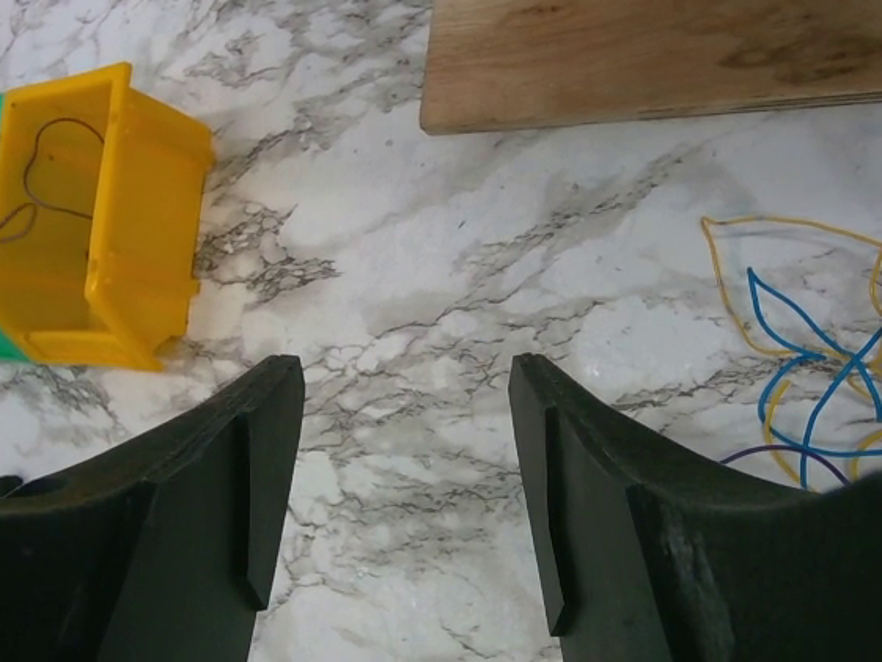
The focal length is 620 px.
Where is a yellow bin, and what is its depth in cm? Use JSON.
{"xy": [91, 288], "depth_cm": 33.7}
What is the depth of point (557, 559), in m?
0.104
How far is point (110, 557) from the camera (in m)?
0.061
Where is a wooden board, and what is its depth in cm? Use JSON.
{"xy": [577, 13], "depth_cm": 30.7}
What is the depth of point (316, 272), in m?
0.368
